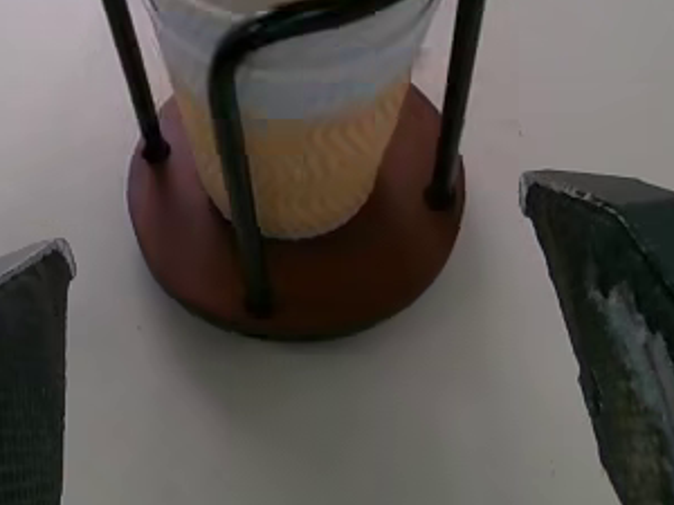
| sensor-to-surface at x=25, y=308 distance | 3.4in |
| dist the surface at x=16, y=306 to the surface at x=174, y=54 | 4.4in |
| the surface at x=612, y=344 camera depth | 3.3in |
